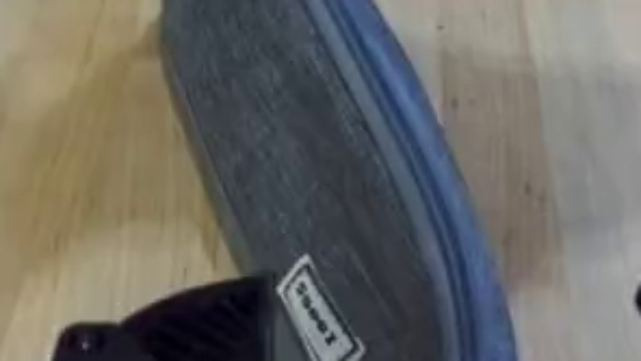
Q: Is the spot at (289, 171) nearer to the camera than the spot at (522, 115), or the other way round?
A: The spot at (289, 171) is in front.
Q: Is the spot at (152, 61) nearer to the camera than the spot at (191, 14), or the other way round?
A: The spot at (191, 14) is in front.
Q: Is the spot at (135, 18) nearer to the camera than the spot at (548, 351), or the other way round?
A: The spot at (548, 351) is in front.
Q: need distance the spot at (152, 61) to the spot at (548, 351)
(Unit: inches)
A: Roughly 7.8 inches in a straight line.
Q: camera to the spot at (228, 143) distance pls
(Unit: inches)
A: Looks like 10.8 inches.
